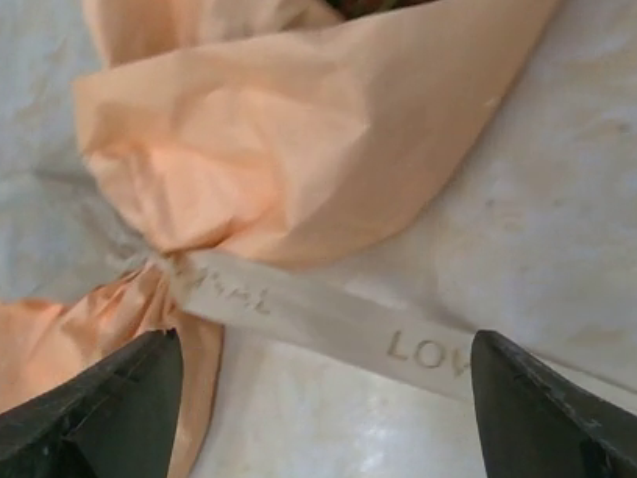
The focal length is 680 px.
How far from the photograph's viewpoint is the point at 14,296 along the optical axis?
43.8cm

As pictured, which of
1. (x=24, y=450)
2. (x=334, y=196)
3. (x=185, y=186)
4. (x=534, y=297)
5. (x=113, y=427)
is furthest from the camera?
(x=185, y=186)

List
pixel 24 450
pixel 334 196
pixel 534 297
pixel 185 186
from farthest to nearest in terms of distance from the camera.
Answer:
pixel 185 186 > pixel 534 297 > pixel 334 196 > pixel 24 450

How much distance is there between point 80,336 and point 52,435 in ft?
0.77

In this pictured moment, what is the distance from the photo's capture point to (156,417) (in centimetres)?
12.9

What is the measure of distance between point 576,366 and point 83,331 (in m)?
0.21

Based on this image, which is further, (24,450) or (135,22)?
(135,22)

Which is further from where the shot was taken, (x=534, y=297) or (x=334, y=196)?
(x=534, y=297)

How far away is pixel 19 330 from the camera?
344mm

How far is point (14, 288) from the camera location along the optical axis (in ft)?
1.44

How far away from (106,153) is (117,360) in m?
0.17

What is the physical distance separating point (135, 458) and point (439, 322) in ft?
0.53

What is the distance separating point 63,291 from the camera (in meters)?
0.41

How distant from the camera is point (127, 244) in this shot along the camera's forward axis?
371 mm

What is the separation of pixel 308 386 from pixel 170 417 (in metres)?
0.16

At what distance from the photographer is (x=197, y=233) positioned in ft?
0.88

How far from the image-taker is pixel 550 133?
0.23 metres

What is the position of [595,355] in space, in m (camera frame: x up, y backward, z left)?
(-0.039, -0.224, -0.094)

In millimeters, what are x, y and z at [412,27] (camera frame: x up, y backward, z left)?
(56, -180, -25)

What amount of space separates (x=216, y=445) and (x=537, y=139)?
0.21m

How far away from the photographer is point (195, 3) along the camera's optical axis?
0.25 meters

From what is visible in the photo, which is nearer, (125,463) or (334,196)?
(125,463)

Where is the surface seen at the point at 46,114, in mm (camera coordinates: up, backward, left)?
(76, -420, 167)
